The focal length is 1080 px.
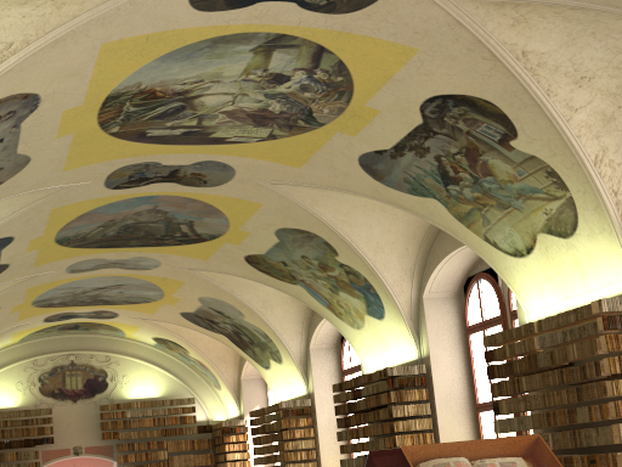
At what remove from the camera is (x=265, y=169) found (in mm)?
19745

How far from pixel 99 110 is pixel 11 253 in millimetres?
8030

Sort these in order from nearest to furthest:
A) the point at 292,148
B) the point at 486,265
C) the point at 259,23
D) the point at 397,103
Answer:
the point at 259,23, the point at 397,103, the point at 292,148, the point at 486,265

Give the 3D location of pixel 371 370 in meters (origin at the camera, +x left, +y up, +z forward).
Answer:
(-1.43, -3.26, 25.66)

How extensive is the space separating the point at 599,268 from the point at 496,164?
220cm

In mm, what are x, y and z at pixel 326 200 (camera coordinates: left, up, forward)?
(-289, 644, 21082)

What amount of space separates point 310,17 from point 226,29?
1080 millimetres

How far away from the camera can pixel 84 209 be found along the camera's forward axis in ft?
69.8

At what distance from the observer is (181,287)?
97.6 ft

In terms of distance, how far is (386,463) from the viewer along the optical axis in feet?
29.8

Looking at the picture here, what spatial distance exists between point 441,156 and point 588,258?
2.77 meters

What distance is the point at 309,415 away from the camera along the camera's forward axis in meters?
29.9

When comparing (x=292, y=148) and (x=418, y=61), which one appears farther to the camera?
(x=292, y=148)

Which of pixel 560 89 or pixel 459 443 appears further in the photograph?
pixel 560 89

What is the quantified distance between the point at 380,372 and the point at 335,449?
24.6 feet

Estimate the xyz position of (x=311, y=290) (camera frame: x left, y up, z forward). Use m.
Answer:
(-0.01, -1.35, 25.68)

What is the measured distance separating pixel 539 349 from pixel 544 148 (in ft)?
10.8

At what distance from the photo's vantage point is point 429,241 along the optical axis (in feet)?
73.8

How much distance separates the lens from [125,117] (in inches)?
644

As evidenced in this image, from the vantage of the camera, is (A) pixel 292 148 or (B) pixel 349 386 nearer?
(A) pixel 292 148

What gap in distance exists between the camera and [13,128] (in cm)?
1463

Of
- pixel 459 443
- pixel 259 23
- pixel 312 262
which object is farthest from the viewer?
pixel 312 262

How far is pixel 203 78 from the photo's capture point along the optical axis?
1545 cm
